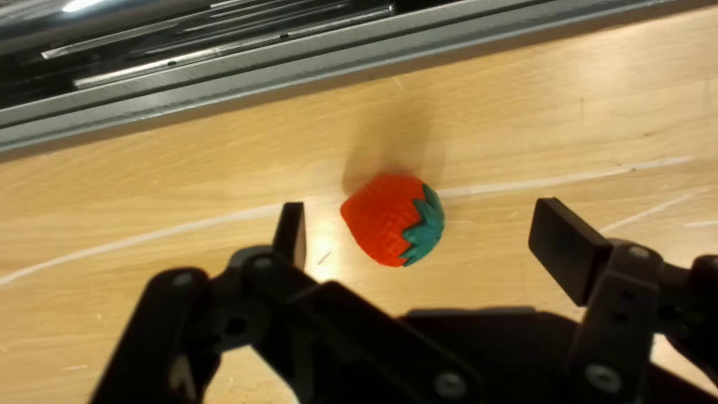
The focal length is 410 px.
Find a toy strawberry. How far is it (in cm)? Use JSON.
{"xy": [392, 212], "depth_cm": 16.8}
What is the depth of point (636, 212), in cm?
20.9
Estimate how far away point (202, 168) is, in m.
0.198
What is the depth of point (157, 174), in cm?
20.0
